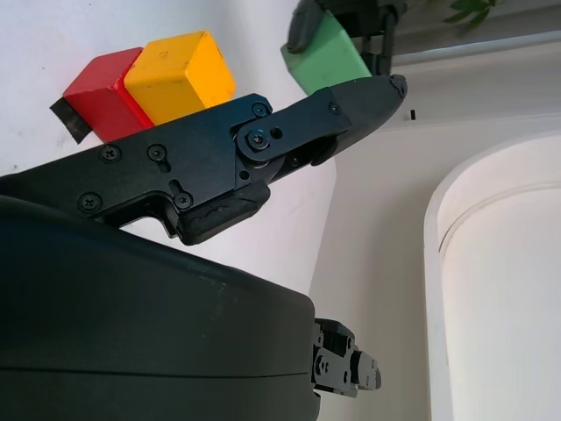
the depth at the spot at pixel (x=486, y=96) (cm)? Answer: 107.1
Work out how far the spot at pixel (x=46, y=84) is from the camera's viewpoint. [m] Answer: 0.226
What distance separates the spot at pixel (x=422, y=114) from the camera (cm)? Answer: 110.8
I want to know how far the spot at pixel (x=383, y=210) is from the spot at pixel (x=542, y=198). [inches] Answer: 13.6
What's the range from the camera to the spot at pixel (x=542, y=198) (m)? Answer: 0.760
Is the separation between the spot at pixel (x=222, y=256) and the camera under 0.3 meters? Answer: no
